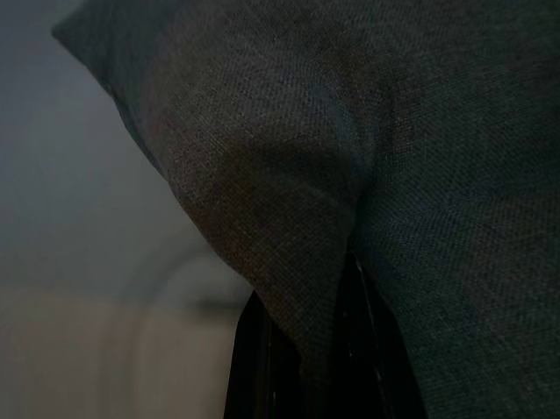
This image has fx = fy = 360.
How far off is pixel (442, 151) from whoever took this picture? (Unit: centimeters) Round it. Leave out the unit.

9

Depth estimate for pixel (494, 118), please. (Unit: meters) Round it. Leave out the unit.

0.09

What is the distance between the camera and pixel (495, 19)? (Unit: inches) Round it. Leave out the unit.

4

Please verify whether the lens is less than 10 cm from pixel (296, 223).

yes

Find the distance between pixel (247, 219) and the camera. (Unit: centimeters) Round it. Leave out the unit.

7

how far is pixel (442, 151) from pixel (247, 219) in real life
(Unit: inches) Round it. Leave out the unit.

2

